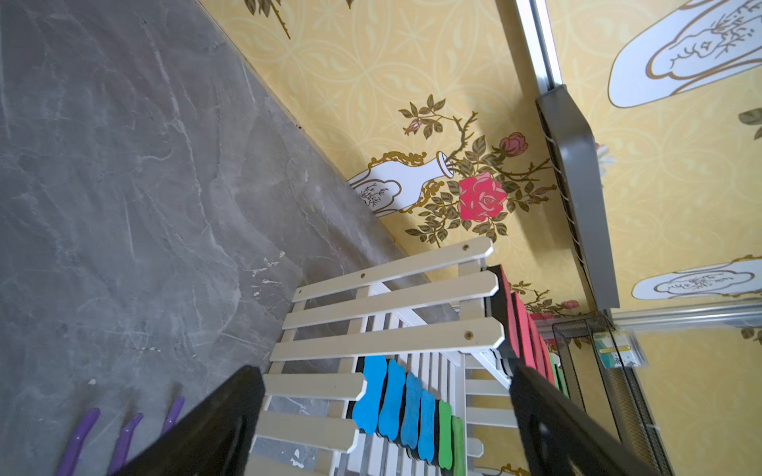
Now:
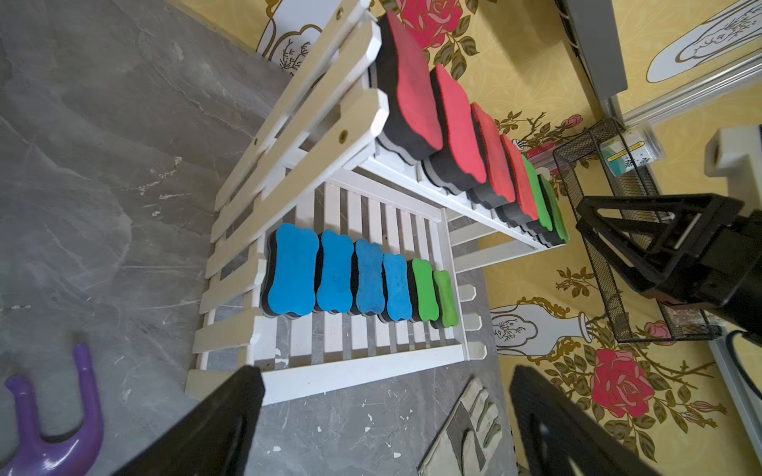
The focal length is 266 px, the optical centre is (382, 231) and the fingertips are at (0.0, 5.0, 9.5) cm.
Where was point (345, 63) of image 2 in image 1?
[469, 286]
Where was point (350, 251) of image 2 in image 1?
[403, 382]
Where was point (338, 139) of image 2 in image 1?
[464, 334]
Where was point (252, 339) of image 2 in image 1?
[349, 449]
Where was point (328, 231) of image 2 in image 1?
[393, 360]
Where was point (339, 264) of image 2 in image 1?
[395, 392]
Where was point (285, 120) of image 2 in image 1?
[397, 279]
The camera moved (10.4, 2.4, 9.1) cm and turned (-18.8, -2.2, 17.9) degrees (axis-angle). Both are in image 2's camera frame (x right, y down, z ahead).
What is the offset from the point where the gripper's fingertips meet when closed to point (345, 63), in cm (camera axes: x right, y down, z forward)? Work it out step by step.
In image 1: (469, 286)
Lens distortion: small
Corrected for the turn = (469, 286) rotated by (18.8, 2.2, -17.9) degrees = (480, 168)
Shift in x = 480 - 345 = 135 px
Pixels from centre = 480 - 382 = 98 px
Depth = (focal length * move right - pixels from centre * move ahead) / shift = (266 * 10.4 - 98 * 9.1) / 135 = (2766.4 - 891.8) / 135 = 1874.6 / 135 = 13.9 cm
Right of the camera ≈ -1.9 cm
Down from the camera ≈ -8.2 cm
Offset = (right, down, depth) - fingertips = (-1.9, -8.2, 13.9) - (0.0, 5.0, 9.5) = (-1.9, -13.2, 4.4) cm
Between the fingers? no
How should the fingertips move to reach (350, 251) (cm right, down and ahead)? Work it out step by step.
In image 1: (403, 382)
Lens distortion: small
Corrected for the turn = (403, 382) rotated by (18.8, 2.2, -17.9) degrees = (438, 270)
Shift in x = 438 - 350 = 88 px
Pixels from centre = 438 - 382 = 56 px
Depth = (focal length * move right - pixels from centre * move ahead) / shift = (266 * 10.4 - 56 * 9.1) / 88 = (2766.4 - 509.6) / 88 = 2256.8 / 88 = 25.6 cm
Right of the camera = (x - centre x) * depth / focal length = (350 - 382) * 25.6 / 266 = -3.1 cm
Down from the camera = (y - centre y) * depth / focal length = (251 - 231) * 25.6 / 266 = 1.9 cm
Offset = (right, down, depth) - fingertips = (-3.1, 1.9, 25.6) - (0.0, 5.0, 9.5) = (-3.1, -3.1, 16.1) cm
Between the fingers? no
